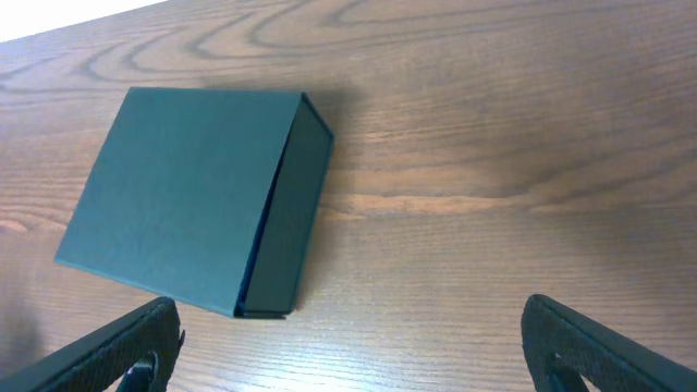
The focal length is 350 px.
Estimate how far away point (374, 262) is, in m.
0.314
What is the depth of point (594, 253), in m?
0.269
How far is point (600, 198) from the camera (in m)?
0.279
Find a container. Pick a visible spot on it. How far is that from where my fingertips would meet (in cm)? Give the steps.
Where the fingertips would meet: at (344, 324), depth ≈ 9.5 cm
Container: at (180, 190), depth ≈ 28.8 cm
Ahead = object depth − fingertip depth = 28.8 − 9.5 = 19.3 cm
Right of the fingertips ≈ -13.5 cm
Down from the fingertips ≈ -3.8 cm
Straight-line distance = √(ahead² + right² + down²) = √(19.3² + (-13.5)² + (-3.8)²) = 23.9 cm
